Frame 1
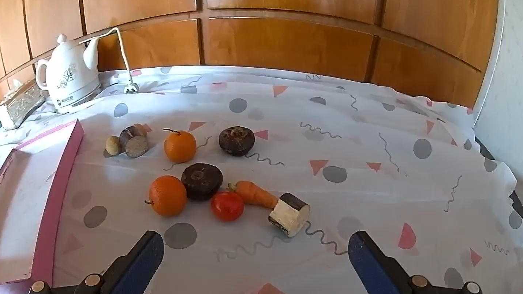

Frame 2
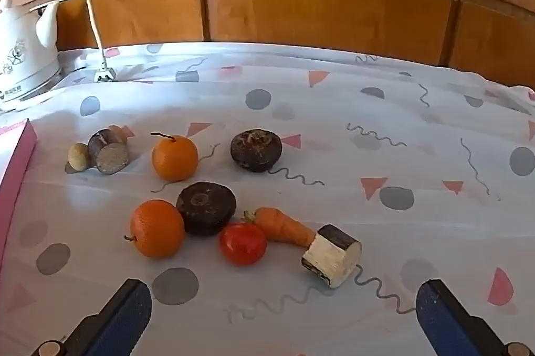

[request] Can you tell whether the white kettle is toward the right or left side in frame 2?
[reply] left
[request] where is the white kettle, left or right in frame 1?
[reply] left
